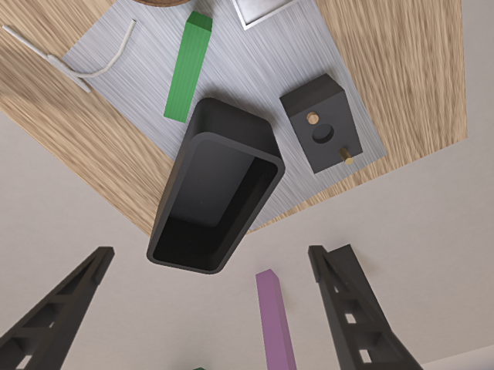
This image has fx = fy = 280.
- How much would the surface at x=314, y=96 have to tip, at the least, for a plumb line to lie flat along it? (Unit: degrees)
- Approx. 0 degrees.
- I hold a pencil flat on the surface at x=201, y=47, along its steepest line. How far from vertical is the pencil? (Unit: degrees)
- Approx. 90 degrees.
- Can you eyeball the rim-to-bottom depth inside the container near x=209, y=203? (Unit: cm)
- Approx. 9.1 centimeters.
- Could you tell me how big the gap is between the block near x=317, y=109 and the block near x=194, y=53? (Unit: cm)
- Approx. 10.8 centimeters.
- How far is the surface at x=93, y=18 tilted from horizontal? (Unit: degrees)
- Approx. 1 degree.
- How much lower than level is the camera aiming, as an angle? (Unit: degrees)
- Approx. 53 degrees.
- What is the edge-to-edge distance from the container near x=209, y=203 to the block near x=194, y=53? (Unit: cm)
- Approx. 1.2 centimeters.
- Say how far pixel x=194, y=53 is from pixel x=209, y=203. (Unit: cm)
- Approx. 25.7 centimeters.
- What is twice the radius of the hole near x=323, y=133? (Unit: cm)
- Approx. 2.7 centimeters.
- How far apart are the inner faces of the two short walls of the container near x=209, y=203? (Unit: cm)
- Approx. 20.7 centimeters.
